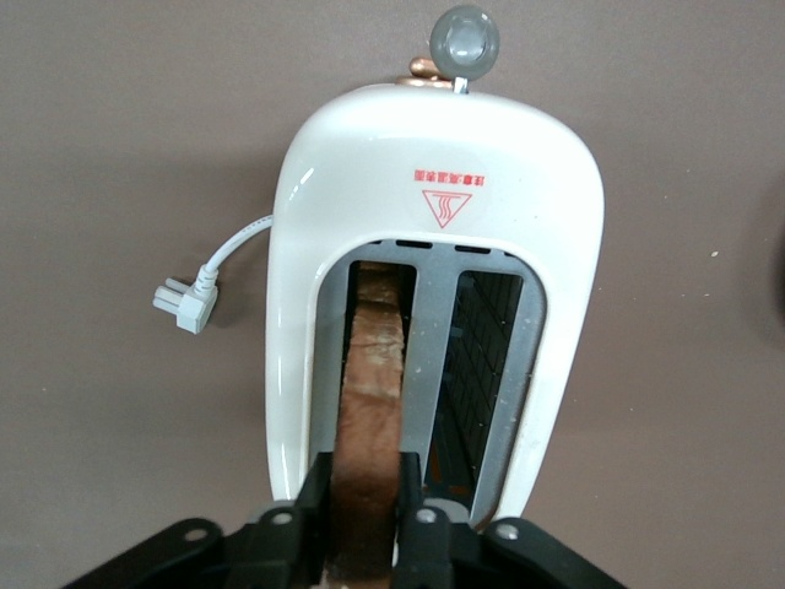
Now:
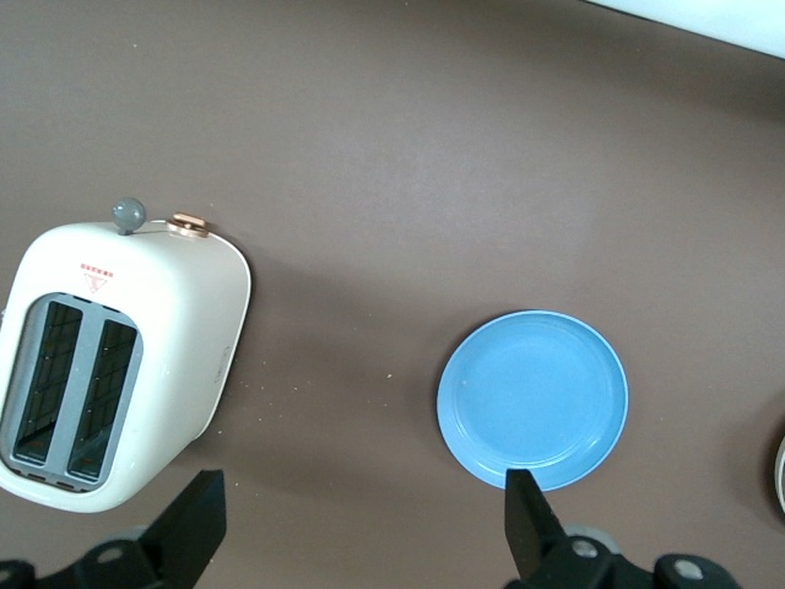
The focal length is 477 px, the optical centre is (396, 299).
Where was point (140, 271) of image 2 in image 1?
[530, 159]
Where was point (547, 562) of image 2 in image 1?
on the gripper
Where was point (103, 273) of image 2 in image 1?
[463, 180]
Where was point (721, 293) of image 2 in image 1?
out of view
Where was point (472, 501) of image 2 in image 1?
out of view
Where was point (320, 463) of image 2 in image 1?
[610, 385]
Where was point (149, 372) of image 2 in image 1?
[557, 347]
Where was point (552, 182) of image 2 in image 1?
out of view
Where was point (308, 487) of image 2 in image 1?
[594, 417]
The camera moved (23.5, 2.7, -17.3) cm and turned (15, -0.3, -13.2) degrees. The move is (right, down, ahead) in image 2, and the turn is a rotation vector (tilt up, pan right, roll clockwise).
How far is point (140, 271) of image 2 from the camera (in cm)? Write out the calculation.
Same point in image 1: (530, 159)
Lens distortion: small
Without the rotation = (530, 159) rotated by (-15, 0.3, 13.2) degrees = (542, 320)
Shift in x = 542 - 140 = 402 px
Pixels from centre = 542 - 396 = 146 px
Depth = (focal length * move right - pixels from centre * move ahead) / shift = (477 * 23.5 - 146 * (-17.3)) / 402 = (11209.5 - (-2525.8)) / 402 = 13735.3 / 402 = 34.2 cm
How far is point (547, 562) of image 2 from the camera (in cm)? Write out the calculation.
Same point in image 1: it moves with the camera, so can't triangulate
Depth: about 10.2 cm
